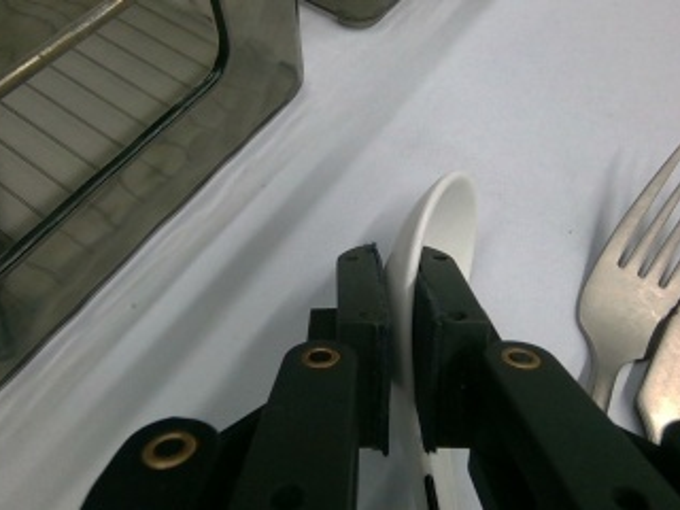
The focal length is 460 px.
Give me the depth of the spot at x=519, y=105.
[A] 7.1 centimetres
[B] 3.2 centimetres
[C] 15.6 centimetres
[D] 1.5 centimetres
C

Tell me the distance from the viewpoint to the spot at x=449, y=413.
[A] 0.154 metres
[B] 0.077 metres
B

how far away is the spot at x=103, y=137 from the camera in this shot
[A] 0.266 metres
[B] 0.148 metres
B

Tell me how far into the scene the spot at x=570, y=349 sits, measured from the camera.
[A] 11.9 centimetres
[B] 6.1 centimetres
A

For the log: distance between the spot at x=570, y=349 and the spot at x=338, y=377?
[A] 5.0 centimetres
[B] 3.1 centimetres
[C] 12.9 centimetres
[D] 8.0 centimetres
D

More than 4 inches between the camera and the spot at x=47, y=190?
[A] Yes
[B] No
A

